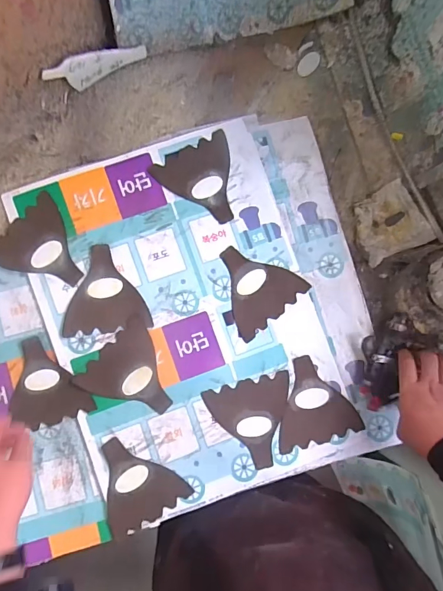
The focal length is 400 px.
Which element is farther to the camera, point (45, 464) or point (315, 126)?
point (315, 126)

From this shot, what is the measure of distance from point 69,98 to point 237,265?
1.172ft

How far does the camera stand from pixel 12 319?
0.582m

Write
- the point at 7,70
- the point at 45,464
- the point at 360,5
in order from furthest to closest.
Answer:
the point at 360,5, the point at 45,464, the point at 7,70

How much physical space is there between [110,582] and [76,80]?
1.267m

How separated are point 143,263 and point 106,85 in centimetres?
28.4

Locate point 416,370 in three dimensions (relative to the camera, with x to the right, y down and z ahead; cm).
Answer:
(25.4, 9.7, 52.6)

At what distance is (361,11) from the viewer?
2.060 feet

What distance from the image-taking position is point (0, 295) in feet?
1.914

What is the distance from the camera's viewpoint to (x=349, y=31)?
64.1 centimetres

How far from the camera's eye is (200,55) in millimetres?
632

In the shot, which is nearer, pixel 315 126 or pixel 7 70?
pixel 7 70

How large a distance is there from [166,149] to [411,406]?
48.5cm

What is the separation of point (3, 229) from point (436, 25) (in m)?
0.651

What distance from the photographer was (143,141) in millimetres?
610

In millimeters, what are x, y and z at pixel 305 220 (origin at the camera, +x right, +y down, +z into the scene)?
(128, -114, 614)

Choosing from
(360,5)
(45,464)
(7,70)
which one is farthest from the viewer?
(360,5)

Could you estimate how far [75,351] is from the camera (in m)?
0.578

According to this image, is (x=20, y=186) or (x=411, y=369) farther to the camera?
(x=20, y=186)

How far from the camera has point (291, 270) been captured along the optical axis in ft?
1.988

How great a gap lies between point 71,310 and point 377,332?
1.474ft

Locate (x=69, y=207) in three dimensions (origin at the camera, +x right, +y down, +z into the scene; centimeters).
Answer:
(-22.0, -12.8, 58.7)

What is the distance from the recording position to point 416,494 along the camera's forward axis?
93.3 cm
